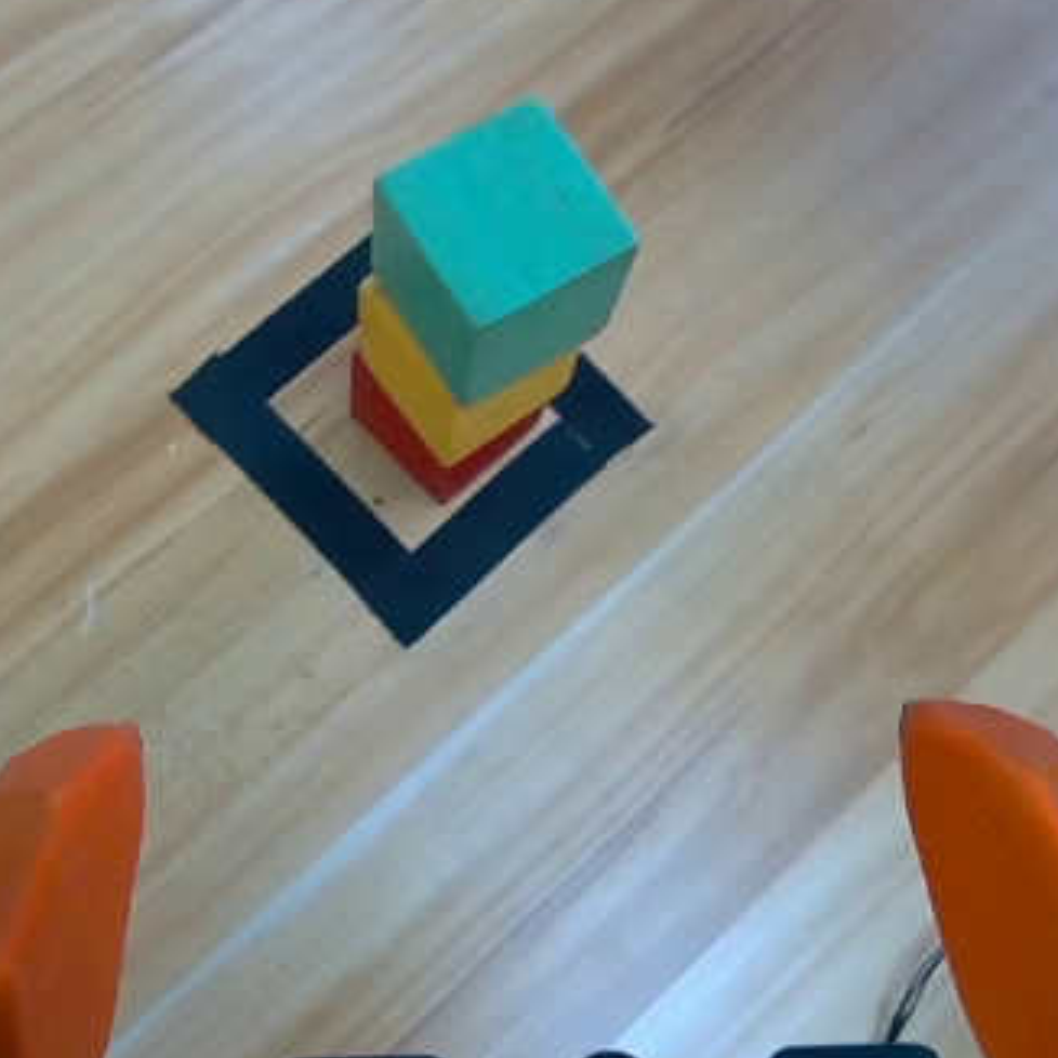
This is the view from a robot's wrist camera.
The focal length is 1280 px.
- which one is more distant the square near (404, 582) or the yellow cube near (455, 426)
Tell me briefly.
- The square is deeper.
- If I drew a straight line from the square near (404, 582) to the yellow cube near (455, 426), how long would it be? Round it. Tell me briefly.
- It's about 7 centimeters.
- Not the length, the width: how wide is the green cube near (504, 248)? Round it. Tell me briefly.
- Approximately 5 centimeters.
